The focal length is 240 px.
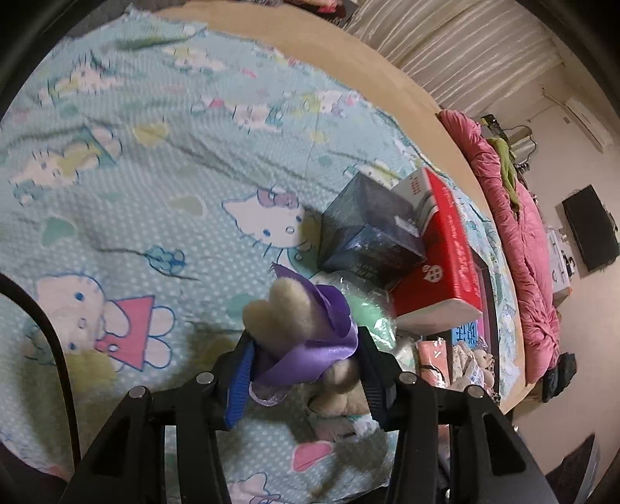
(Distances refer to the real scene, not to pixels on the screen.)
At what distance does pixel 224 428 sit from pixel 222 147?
0.225 metres

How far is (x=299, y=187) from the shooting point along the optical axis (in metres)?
0.238

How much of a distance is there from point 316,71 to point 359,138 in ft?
0.657

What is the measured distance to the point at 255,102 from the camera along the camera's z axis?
24.5 centimetres

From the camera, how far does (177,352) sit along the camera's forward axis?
0.413ft

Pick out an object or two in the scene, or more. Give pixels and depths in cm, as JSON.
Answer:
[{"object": "cartoon-cat bedsheet", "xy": [154, 186], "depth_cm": 15.3}, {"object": "purple ribbon", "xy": [322, 349], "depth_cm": 9.3}, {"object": "green ball", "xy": [368, 314], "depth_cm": 17.4}, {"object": "small cream plush toy", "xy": [286, 318], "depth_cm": 9.9}, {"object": "dark blue box", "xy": [368, 233], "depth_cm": 17.6}]

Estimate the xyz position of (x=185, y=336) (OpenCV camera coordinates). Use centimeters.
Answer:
(-7.7, 4.1, 13.2)

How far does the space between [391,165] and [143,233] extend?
1.241 feet

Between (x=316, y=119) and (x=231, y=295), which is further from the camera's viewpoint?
(x=316, y=119)

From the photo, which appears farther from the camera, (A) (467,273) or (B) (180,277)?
(A) (467,273)

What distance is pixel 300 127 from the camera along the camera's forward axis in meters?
0.274

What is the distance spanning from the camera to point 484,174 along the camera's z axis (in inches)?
29.76

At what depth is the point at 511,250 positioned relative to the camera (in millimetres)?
649

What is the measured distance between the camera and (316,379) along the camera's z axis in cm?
10.1

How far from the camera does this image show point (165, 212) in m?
0.150

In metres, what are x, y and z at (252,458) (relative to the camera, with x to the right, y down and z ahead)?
(-0.038, 0.128, 0.123)

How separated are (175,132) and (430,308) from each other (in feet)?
0.927

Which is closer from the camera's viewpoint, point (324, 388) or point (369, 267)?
point (324, 388)
